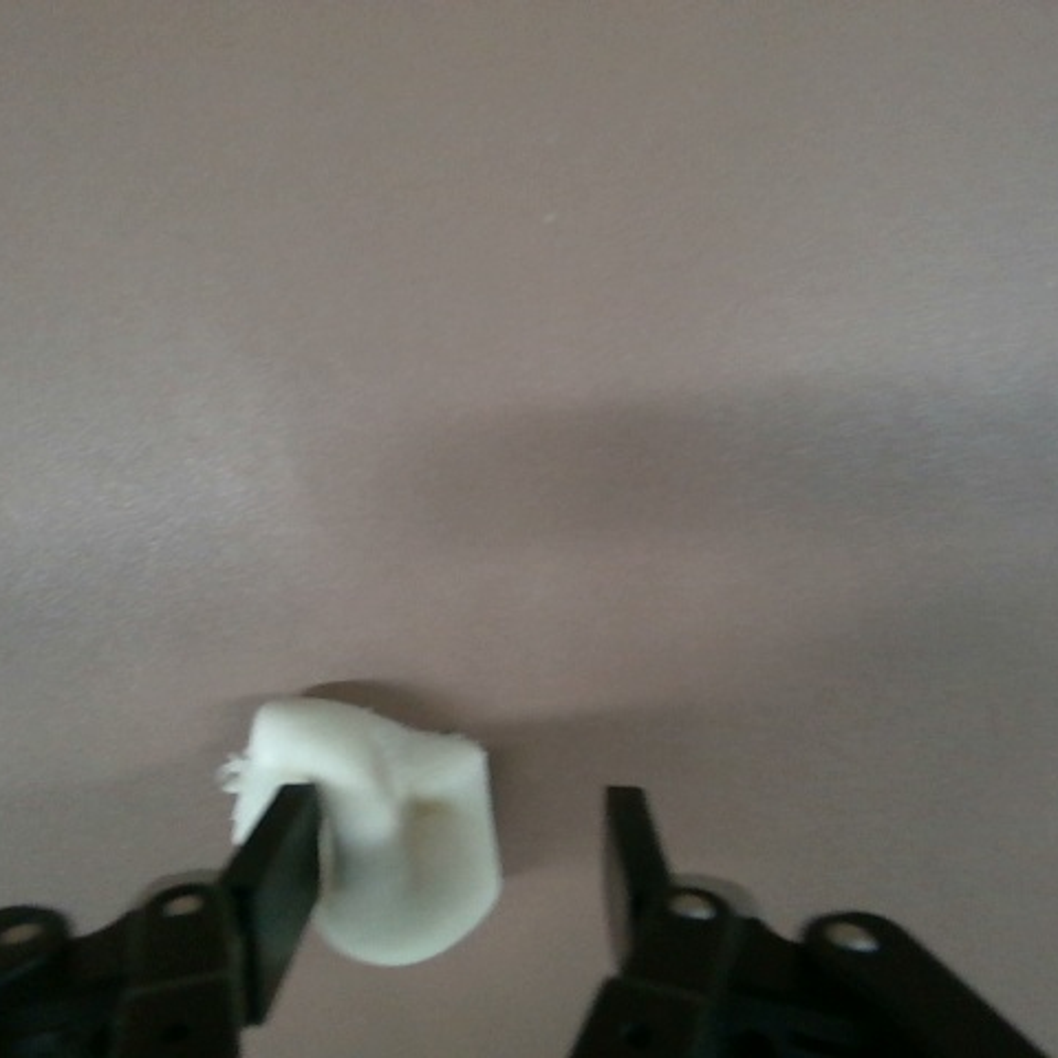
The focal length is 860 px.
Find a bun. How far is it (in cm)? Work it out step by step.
Pixel: (378, 827)
Edge pixels: (328, 942), (392, 722)
Span in the image = sqrt((392 - 328)**2 + (942 - 722)**2) = 229 px
True span ~ 4.1 cm
Depth = focal length * true span / span in the image = 860 * 4.1 / 229 = 15.4 cm
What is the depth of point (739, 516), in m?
0.180
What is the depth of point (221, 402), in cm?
17.5
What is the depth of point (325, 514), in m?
0.177
